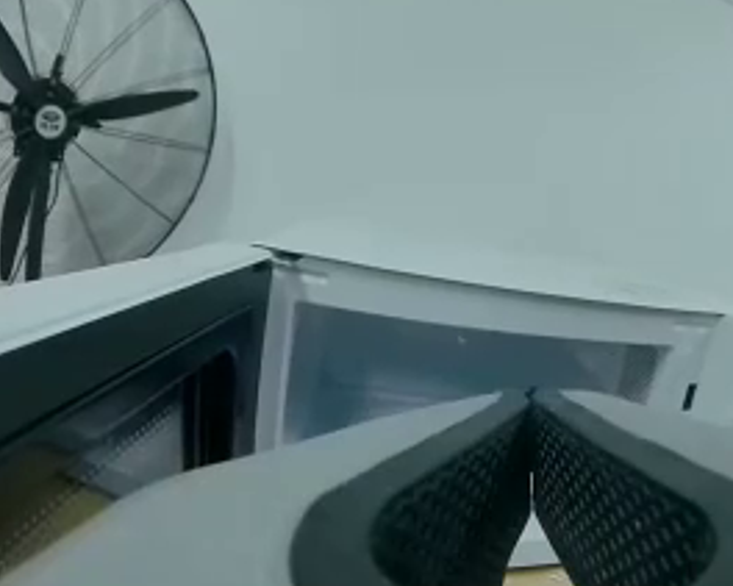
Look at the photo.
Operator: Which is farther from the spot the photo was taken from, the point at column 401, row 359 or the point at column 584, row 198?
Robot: The point at column 584, row 198.
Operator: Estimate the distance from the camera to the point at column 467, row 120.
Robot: ~1105 mm.
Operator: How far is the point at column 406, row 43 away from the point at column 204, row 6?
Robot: ~588 mm.
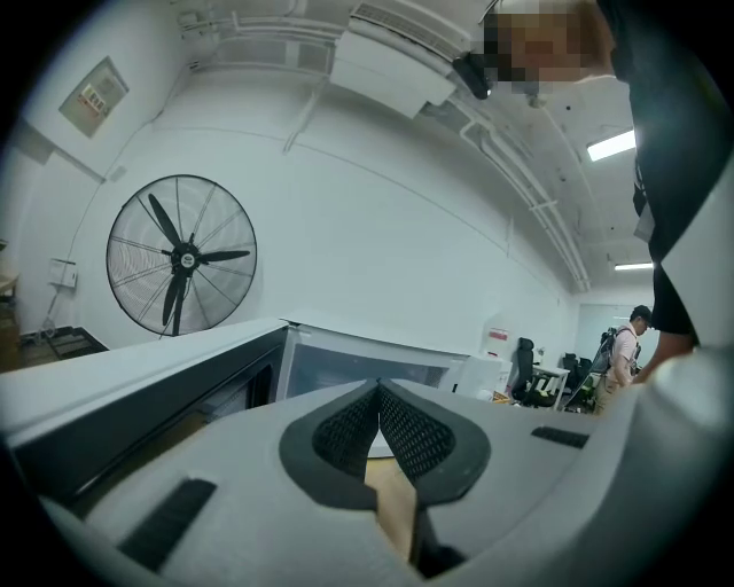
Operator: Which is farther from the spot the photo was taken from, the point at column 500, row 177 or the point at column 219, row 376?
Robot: The point at column 500, row 177.
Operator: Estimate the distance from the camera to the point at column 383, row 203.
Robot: ~1279 mm.
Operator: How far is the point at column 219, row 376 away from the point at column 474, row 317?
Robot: ~1908 mm.
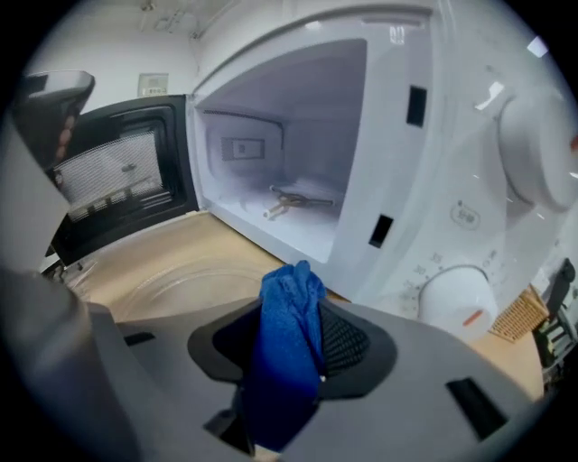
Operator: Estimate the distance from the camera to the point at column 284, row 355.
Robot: ~68 mm.
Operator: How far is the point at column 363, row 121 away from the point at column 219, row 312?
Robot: ~144 mm.
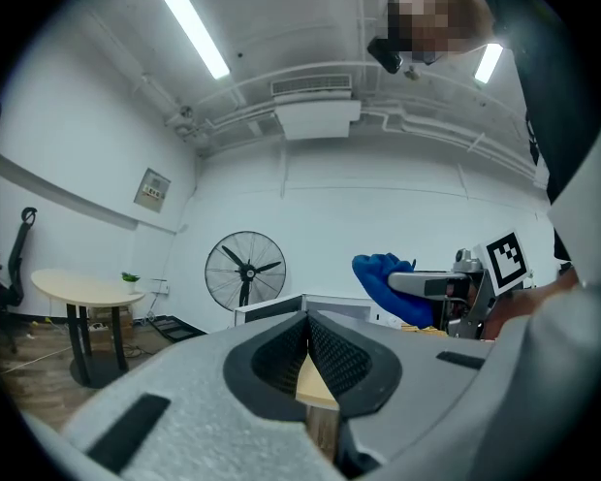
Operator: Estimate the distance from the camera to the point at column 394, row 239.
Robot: ~1432 mm.
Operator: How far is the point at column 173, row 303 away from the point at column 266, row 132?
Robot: ~3158 mm.
